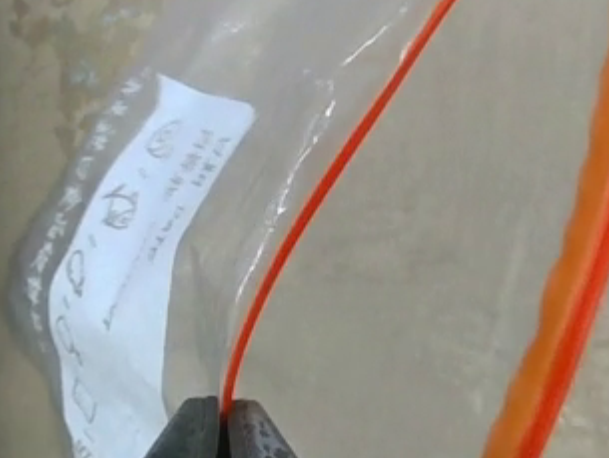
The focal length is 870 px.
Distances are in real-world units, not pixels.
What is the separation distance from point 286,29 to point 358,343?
14.6 centimetres

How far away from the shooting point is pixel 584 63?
34.2cm

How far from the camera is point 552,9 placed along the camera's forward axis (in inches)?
13.86

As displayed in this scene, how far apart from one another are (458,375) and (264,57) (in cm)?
16.6

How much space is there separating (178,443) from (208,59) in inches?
12.46

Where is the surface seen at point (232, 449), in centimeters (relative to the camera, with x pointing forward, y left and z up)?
(11.2, 0.9, -2.8)

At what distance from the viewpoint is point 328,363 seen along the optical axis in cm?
35.1

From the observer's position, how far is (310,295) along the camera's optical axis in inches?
14.25

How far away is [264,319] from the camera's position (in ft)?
1.202

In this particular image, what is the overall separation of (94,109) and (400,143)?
0.529 feet

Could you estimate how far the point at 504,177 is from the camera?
34.2 cm

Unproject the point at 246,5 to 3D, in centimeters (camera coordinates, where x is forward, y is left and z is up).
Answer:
(40.6, 2.8, 10.6)

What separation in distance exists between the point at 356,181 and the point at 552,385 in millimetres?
111

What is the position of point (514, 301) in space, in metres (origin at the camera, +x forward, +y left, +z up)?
(0.330, -0.077, -0.026)

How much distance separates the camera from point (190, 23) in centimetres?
41.7

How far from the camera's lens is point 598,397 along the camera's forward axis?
312 mm

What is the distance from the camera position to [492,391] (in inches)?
12.83

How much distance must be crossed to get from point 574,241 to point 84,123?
24.0 centimetres
